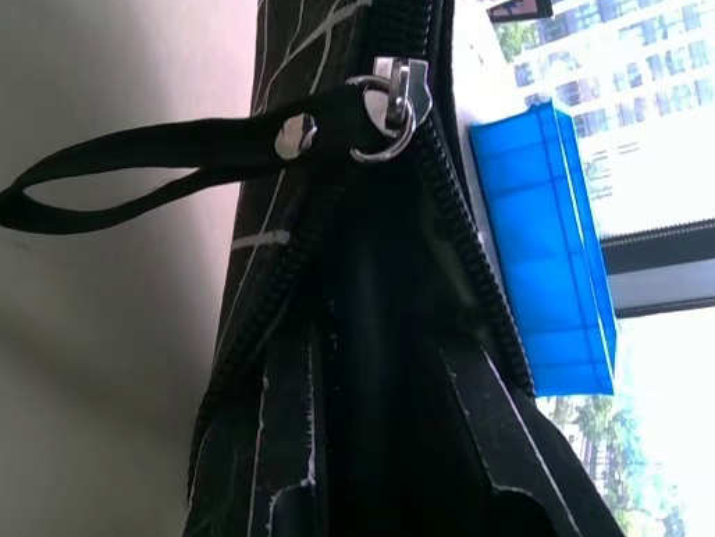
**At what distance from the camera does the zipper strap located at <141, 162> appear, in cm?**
It's roughly 7.9 cm from the lens.

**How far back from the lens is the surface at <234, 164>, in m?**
Close to 0.077 m.

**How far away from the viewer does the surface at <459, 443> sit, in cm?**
6.1 cm, roughly.

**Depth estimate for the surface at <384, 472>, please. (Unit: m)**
It's roughly 0.072 m from the lens.

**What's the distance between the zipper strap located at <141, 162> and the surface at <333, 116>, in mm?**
About 30 mm.

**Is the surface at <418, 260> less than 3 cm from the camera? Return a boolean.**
false

